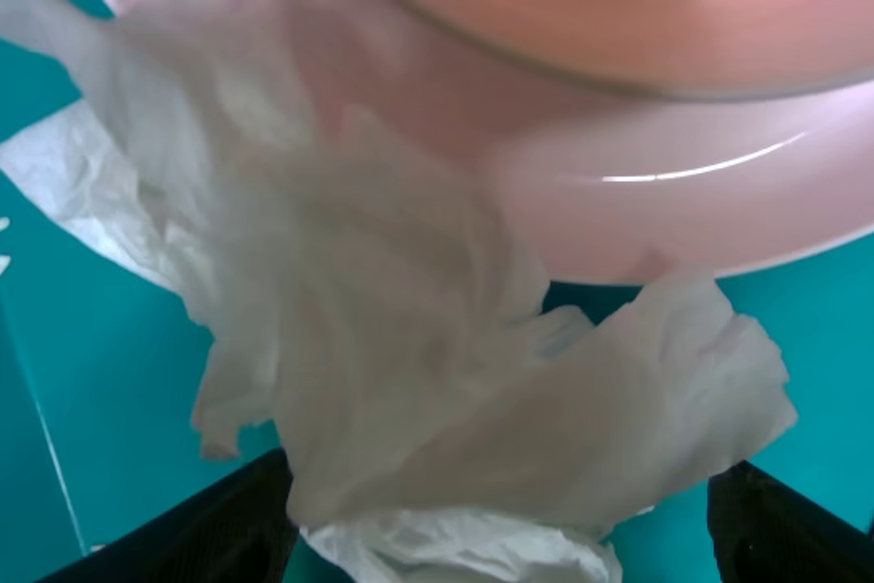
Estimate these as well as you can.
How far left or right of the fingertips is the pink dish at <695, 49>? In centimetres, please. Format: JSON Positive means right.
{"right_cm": 3.2}
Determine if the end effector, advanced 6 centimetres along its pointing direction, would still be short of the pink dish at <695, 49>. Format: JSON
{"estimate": false}
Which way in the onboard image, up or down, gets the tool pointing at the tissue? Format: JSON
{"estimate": "up"}
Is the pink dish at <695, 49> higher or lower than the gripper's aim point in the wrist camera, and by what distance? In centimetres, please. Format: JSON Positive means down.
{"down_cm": -7.0}
